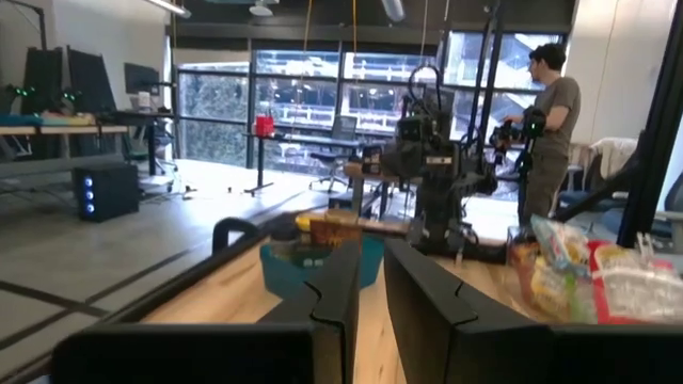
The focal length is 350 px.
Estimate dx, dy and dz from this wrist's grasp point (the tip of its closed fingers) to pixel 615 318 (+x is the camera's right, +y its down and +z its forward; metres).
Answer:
(0.306, 0.124, 0.287)

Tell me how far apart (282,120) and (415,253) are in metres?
5.19

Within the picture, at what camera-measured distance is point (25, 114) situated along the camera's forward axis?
9.376ft

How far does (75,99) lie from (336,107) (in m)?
2.94

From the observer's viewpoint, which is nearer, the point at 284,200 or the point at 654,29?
the point at 654,29

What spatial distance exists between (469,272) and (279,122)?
4.74 m

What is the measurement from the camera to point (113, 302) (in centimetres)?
197.5

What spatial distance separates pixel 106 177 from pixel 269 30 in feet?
9.82

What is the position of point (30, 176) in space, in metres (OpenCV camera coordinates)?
(-2.871, -0.173, 3.130)

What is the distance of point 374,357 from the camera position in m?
0.41

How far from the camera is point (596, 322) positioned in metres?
0.41

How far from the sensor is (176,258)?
261.2 cm

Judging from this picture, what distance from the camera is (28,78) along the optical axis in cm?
357.9

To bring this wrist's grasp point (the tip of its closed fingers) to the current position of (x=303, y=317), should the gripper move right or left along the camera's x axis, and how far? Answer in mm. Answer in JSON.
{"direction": "left", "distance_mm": 17}

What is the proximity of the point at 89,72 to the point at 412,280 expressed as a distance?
15.396 ft

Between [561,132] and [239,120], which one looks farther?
[239,120]

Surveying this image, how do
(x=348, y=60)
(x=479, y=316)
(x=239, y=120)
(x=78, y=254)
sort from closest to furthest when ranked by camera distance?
(x=479, y=316)
(x=78, y=254)
(x=348, y=60)
(x=239, y=120)

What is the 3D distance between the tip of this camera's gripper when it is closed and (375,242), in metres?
0.51

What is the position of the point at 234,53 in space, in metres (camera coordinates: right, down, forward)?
(-1.619, -2.095, 5.083)

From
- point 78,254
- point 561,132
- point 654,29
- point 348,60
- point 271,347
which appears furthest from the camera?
point 348,60

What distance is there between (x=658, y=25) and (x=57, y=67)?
5.92 meters

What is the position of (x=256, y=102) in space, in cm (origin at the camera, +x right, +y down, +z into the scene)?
(-129.5, -137.7, 513.3)

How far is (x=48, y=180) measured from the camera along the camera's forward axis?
332.3 cm

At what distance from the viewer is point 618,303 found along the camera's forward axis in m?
0.40

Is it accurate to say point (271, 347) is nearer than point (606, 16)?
Yes

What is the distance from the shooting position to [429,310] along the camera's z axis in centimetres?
6.7

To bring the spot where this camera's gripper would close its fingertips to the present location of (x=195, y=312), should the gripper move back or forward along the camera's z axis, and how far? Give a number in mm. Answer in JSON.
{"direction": "forward", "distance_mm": 362}
